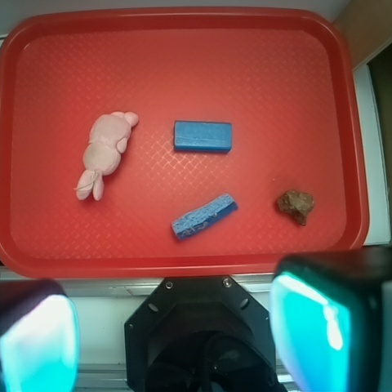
- the rock located at (295, 206) depth from viewpoint (centimetres): 29.0
- the pink plush toy located at (105, 151) depth (from camera) (centimetres): 27.5
- the blue sponge strip located at (204, 214) z-depth (centimetres): 28.4
- the blue block located at (202, 135) depth estimate (centimetres): 29.9
- distance between the blue block located at (202, 135) and the blue sponge strip located at (204, 214) (centimetres): 8.7
- dist the pink plush toy located at (105, 151) to the rock located at (295, 206) (centimetres): 20.9
